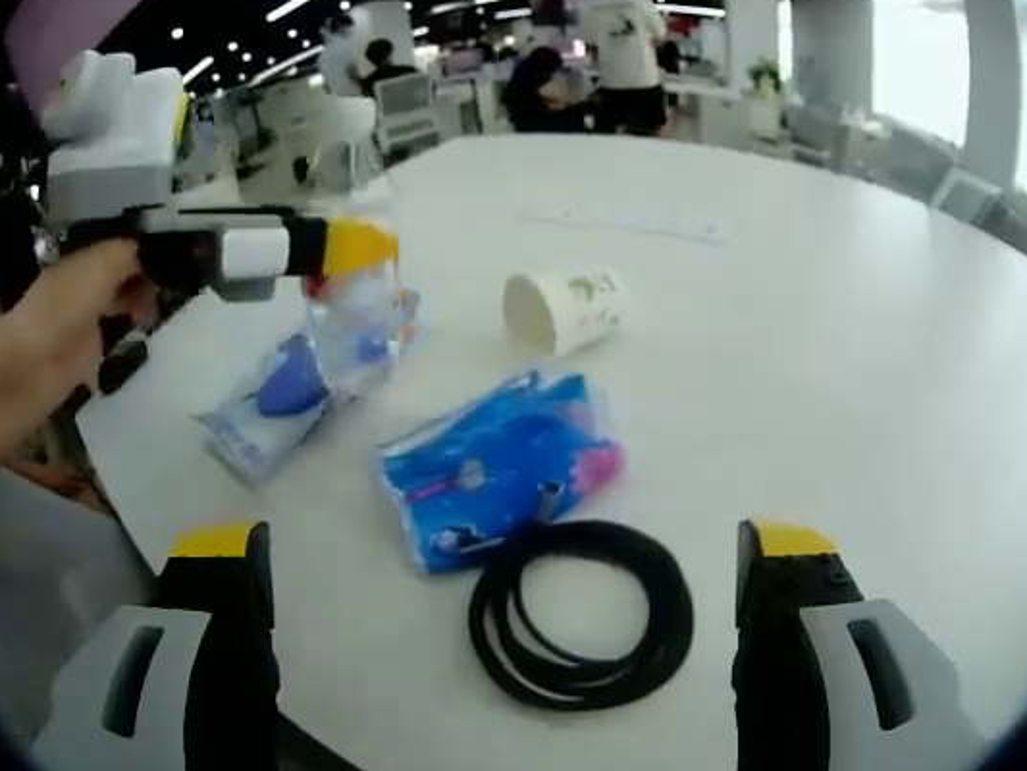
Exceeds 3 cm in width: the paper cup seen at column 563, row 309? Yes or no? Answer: Yes.
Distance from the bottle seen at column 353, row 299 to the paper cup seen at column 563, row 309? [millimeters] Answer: 131 mm.
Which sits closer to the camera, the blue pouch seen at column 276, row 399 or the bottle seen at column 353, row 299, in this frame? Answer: The bottle.
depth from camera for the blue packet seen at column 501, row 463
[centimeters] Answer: 22.1 cm.
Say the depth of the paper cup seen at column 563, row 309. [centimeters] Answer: 26.2 cm.
